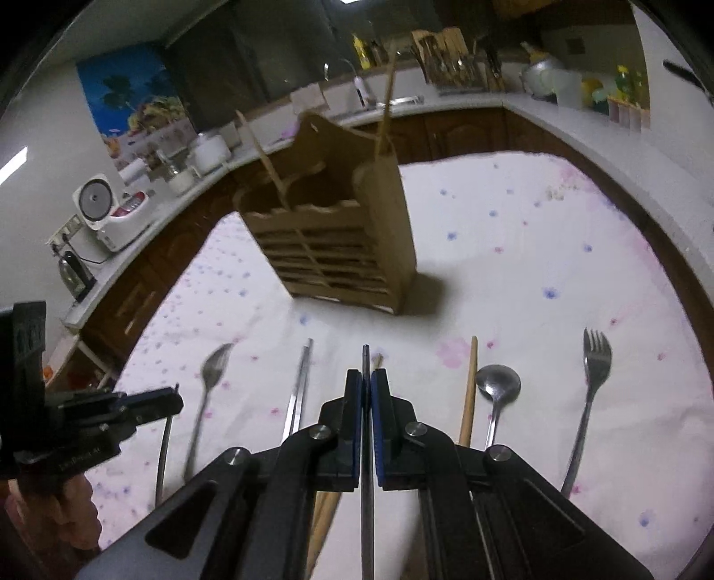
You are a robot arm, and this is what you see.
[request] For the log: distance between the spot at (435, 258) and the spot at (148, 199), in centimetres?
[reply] 130.4 cm
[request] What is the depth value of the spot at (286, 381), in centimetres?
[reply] 23.7 cm
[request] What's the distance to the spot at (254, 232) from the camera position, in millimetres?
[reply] 256 mm
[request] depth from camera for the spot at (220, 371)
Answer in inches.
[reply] 10.6 in
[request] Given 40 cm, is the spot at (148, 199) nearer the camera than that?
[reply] no
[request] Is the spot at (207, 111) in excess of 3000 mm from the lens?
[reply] no
